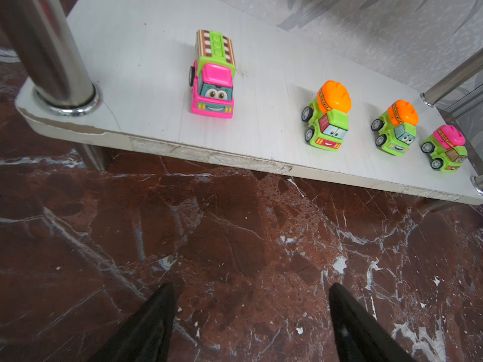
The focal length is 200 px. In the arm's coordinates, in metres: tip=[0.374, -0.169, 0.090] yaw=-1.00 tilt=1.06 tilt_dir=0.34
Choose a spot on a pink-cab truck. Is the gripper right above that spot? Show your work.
Pink-cab truck: at (212, 72)
Going straight down, the gripper lands at: (212, 305)
Gap right in the image ≈ -0.034 m
Gap up in the image ≈ 0.118 m
Image right, in the arm's axes = (cos(yaw), sin(yaw)) = (cos(-1.00), sin(-1.00)) = (0.540, -0.841)
Image up, in the arm's axes = (-sin(yaw), cos(yaw)) = (0.841, 0.540)
Move = gap right * image right + gap up * image up = -0.034 * (0.540, -0.841) + 0.118 * (0.841, 0.540) = (0.081, 0.092) m
New position = tip + move = (0.374, -0.169) + (0.081, 0.092) = (0.455, -0.077) m
Distance to move = sqrt(0.081^2 + 0.092^2) = 0.123 m
Lined up (within 0.02 m)? 0.123 >= 0.02, so no
